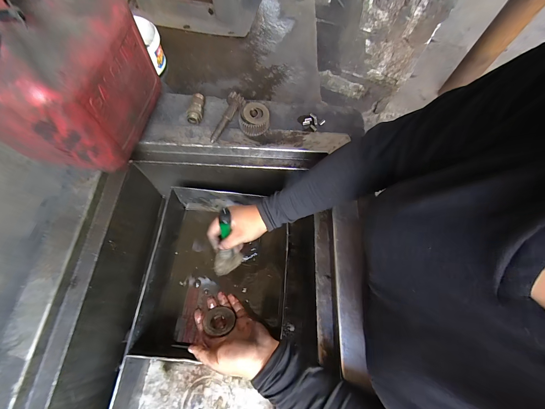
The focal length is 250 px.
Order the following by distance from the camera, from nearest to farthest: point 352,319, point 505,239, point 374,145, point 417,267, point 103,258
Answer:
point 505,239
point 417,267
point 374,145
point 352,319
point 103,258

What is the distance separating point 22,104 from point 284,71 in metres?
0.66

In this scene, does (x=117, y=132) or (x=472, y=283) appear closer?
(x=472, y=283)

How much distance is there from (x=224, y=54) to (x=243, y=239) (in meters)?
0.67

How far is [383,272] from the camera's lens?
0.849 ft

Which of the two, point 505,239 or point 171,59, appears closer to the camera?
point 505,239

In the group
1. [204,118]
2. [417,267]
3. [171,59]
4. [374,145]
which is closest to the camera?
[417,267]

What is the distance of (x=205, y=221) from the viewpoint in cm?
75.6

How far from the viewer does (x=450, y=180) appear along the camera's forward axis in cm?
21.7

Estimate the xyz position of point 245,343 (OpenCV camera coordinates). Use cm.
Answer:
(-3.8, 18.9, 34.0)

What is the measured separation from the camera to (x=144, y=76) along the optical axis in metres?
0.45

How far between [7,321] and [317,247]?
48.8 centimetres

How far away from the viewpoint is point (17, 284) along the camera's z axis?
0.38 m

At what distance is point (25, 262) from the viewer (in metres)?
0.40

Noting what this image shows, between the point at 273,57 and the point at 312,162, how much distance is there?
0.48 metres

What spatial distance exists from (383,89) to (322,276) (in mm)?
1320

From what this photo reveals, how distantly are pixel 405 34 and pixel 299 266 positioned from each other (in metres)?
1.15

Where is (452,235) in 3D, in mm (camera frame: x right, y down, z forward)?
(146, 25, 201)

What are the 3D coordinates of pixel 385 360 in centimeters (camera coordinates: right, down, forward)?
(10.5, 14.5, 23.2)

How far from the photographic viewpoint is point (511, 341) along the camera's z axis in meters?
0.16

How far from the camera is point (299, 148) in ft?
1.67

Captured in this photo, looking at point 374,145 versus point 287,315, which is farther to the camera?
point 287,315

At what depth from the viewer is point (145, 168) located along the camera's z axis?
0.54 m
